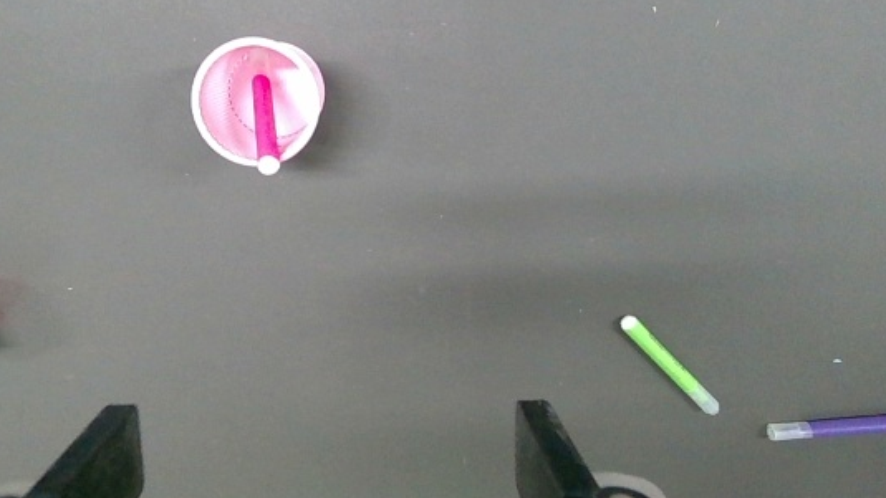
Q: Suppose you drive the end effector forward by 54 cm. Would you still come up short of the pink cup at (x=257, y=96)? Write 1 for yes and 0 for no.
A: 0
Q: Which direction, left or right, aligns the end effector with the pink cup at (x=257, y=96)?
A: left
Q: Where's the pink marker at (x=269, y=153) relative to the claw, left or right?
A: left
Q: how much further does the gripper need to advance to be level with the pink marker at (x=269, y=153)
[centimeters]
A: 28.7 cm
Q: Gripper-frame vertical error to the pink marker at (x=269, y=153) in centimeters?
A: 7.1 cm up
